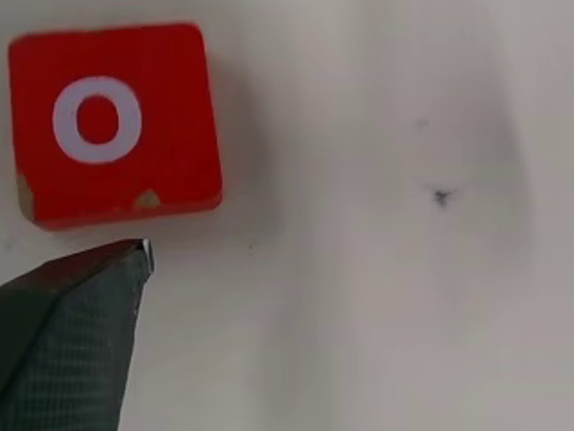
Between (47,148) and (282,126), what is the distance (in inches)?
1.76

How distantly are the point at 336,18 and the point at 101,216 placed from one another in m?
0.06

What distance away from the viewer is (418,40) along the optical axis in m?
0.14

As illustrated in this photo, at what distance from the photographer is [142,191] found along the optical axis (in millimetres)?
119

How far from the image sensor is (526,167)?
145 millimetres

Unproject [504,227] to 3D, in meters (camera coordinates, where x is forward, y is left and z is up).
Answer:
(0.143, -0.045, -0.002)

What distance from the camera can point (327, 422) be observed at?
0.447 ft

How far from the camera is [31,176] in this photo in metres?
0.12

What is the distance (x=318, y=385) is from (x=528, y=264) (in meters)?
0.05

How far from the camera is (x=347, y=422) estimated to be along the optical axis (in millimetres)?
137

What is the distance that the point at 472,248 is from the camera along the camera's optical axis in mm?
142

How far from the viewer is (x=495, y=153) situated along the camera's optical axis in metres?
0.14

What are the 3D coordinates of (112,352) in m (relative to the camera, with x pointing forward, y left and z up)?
(0.091, 0.022, -0.017)

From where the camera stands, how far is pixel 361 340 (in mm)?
138

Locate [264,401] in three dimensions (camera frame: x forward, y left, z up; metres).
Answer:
(0.135, 0.004, -0.035)

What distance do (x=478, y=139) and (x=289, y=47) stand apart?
4.3 cm

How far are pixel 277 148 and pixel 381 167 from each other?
2.1 cm
